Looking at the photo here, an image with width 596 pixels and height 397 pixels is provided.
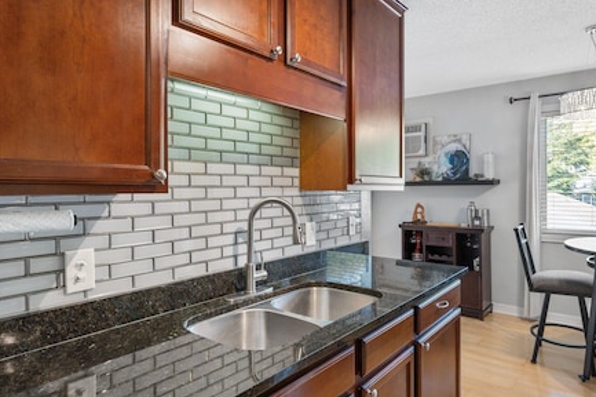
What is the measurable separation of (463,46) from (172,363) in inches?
117

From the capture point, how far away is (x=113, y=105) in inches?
38.9

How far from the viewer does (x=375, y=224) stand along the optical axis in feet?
17.2

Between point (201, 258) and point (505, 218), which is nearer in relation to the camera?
point (201, 258)

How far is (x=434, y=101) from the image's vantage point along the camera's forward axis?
466 centimetres

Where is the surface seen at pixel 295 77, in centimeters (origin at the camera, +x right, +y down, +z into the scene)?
(-1, -46, 155)

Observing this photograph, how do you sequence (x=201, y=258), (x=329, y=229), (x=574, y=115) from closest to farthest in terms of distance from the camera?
(x=201, y=258), (x=329, y=229), (x=574, y=115)

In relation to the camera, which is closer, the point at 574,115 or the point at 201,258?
the point at 201,258

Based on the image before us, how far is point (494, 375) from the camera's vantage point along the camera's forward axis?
285 cm

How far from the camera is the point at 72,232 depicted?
124 cm

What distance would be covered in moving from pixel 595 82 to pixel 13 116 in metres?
4.47

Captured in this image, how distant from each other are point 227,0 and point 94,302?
1.01 m

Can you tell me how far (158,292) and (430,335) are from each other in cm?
115

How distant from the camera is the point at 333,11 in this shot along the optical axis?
174 cm

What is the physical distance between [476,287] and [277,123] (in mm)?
3080

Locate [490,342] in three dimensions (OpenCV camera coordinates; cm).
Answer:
(166, 123, 344)

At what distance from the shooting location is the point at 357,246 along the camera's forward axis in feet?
8.19

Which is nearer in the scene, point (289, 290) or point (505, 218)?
point (289, 290)

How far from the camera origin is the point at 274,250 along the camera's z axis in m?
1.94

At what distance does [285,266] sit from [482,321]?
289cm

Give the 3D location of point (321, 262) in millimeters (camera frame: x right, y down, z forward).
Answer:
(128, 342, 2178)

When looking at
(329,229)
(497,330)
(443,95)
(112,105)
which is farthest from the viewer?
(443,95)

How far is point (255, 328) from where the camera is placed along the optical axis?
1.53 m
